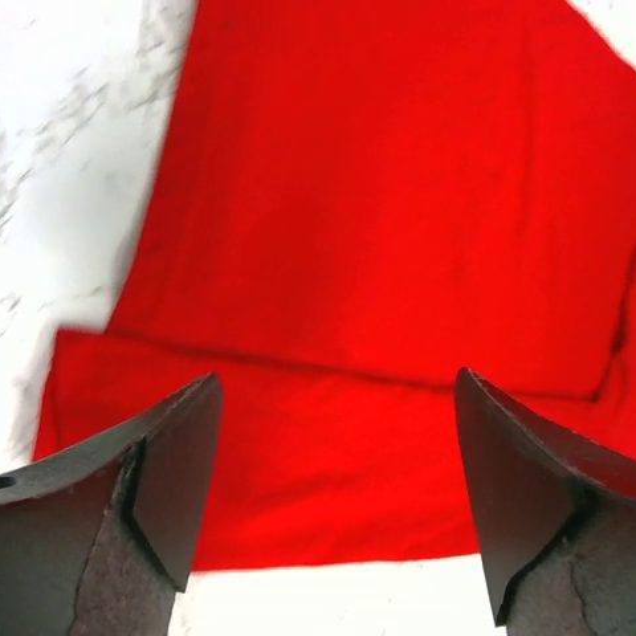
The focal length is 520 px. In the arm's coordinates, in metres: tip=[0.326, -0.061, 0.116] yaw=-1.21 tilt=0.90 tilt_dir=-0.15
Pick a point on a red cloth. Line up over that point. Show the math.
Red cloth: pixel (408, 191)
Where the gripper would land: (220, 338)
Offset right in the image ≈ 0.107 m
Offset up in the image ≈ 0.071 m
Image right, in the arm's axes = (cos(yaw), sin(yaw)) = (cos(-1.21), sin(-1.21)) = (0.353, -0.936)
Image up, in the arm's axes = (-sin(yaw), cos(yaw)) = (0.936, 0.353)
Move = offset right × image right + offset up × image up = 0.107 × (0.353, -0.936) + 0.071 × (0.936, 0.353) = (0.104, -0.075) m
New position = tip + move = (0.326, -0.061) + (0.104, -0.075) = (0.430, -0.136) m
Distance to move = √(0.104² + (-0.075)²) = 0.128 m
Lined up before the move (within 0.02 m)? 0.128 ≥ 0.02, so no
